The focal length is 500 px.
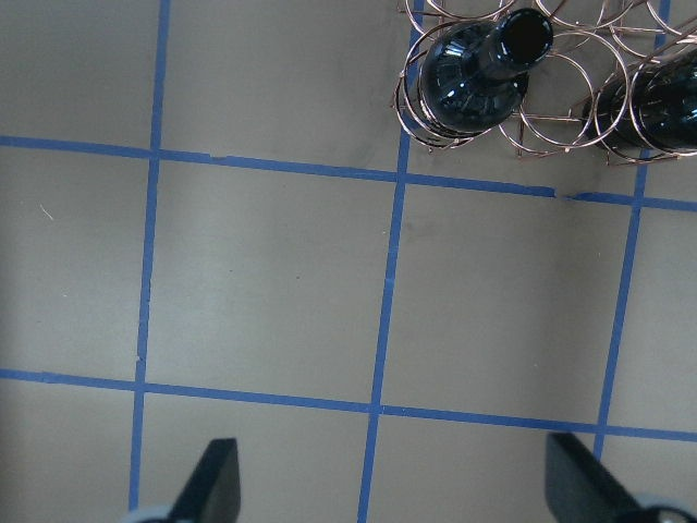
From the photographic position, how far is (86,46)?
484 mm

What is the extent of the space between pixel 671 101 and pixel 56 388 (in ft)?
2.00

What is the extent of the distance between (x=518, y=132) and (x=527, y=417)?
0.29 metres

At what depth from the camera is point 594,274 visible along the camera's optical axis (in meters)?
0.51

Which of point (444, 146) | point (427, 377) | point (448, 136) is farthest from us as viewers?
point (427, 377)

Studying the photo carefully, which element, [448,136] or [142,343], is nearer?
[448,136]

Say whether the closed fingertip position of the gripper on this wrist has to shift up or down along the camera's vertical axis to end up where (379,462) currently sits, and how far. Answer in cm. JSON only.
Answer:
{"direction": "down", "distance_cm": 15.6}

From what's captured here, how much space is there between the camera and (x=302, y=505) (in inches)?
21.12

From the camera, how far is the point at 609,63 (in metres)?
0.49

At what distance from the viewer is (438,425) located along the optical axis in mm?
527

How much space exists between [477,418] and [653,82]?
1.145 feet

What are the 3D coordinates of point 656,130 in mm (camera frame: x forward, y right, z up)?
(369, 221, 94)

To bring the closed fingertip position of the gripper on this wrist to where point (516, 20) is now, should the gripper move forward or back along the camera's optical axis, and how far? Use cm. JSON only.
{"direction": "forward", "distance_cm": 7.9}

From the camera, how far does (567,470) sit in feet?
0.43

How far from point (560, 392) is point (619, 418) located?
0.07 m

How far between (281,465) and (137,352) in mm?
191

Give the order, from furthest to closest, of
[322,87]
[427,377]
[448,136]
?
1. [427,377]
2. [322,87]
3. [448,136]

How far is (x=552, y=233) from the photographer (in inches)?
19.88

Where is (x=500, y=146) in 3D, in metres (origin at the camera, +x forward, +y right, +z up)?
(0.496, 0.143, 0.110)

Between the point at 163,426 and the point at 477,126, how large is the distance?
430 mm

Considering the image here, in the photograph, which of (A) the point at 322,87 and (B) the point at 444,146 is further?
(A) the point at 322,87

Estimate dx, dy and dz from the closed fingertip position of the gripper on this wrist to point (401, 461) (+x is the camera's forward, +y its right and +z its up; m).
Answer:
(0.371, 0.038, -0.155)

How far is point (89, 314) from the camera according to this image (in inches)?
20.20

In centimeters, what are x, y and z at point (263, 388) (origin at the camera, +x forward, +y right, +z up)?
(52.2, -9.5, -13.5)

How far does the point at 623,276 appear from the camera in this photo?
510 millimetres

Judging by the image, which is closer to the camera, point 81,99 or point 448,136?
point 448,136

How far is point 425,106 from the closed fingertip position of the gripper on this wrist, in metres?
0.26
